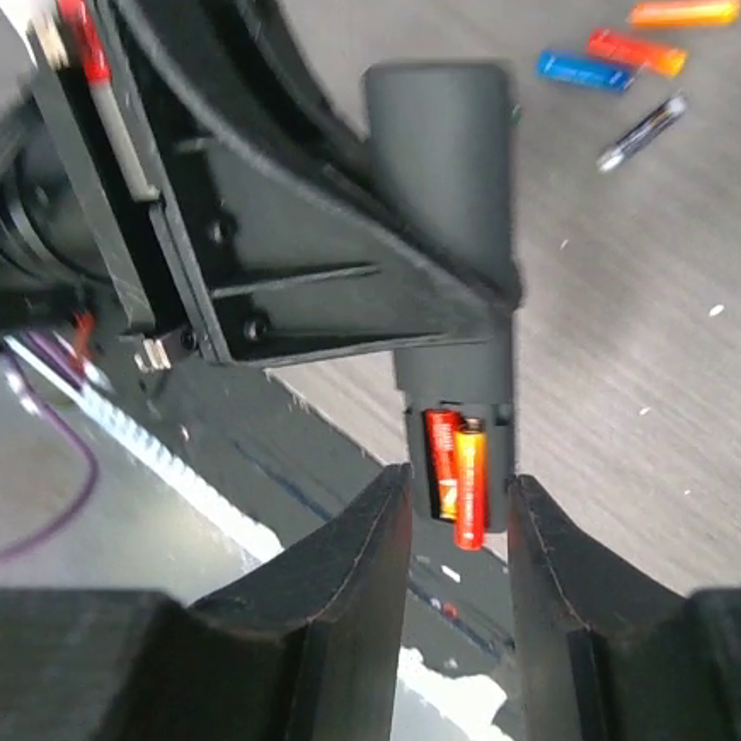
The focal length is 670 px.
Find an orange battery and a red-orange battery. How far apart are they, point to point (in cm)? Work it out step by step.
Orange battery: pixel (615, 46), depth ≈ 28.6 cm
Red-orange battery: pixel (442, 421), depth ≈ 21.3 cm
Gap across the image ≈ 17.5 cm
Depth gap = 28.6 − 21.3 = 7.3 cm
Straight-line distance = √(gap across the image² + depth gap²) = √(17.5² + 7.3²) = 19.0 cm
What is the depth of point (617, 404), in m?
0.35
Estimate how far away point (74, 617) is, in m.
0.03
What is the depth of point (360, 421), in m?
0.41
